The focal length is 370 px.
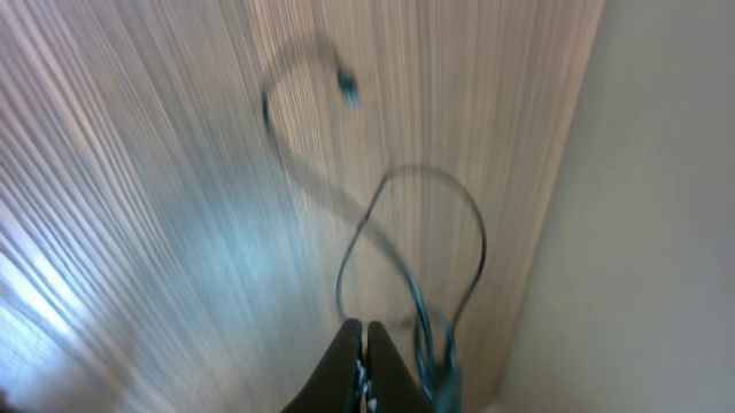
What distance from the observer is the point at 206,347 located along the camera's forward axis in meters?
0.45

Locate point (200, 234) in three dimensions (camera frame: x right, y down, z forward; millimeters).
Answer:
(-166, 27, 366)

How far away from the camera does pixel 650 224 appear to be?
44.8cm

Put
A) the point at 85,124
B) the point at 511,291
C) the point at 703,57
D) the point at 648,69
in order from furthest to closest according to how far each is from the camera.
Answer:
1. the point at 511,291
2. the point at 648,69
3. the point at 703,57
4. the point at 85,124

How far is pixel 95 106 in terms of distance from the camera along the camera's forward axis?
274mm

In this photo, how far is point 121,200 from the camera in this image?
318mm

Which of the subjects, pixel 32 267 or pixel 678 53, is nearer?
pixel 32 267

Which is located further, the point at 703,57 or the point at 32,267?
the point at 703,57

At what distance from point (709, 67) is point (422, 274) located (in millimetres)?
390

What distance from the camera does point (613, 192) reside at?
48.0cm

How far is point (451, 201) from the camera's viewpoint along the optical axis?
0.49m

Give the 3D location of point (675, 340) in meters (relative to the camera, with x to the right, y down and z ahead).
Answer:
(0.388, 0.168, 0.465)

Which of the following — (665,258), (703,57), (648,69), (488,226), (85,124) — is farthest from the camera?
(488,226)

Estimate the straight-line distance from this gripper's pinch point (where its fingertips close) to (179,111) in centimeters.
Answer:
27.7

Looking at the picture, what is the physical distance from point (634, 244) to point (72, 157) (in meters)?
0.61

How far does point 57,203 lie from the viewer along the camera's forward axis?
0.30 metres

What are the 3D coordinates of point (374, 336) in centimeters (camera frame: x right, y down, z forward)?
(0.1, 2.9, 8.2)

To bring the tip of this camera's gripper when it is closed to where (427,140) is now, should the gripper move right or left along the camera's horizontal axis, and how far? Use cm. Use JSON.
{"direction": "right", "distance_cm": 6.7}

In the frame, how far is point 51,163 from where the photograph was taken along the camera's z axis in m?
0.28

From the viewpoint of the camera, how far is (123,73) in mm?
270

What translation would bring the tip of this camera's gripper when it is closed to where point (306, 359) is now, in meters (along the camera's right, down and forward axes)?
(-0.091, 0.191, 0.453)

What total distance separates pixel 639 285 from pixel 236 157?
0.52 metres

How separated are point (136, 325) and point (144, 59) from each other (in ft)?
0.91

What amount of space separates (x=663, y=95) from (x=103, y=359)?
0.67 m

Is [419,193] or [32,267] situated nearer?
[32,267]

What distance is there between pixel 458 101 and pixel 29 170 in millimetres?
387

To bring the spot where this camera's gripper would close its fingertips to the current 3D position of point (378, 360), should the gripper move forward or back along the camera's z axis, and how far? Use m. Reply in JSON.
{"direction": "back", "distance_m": 0.024}
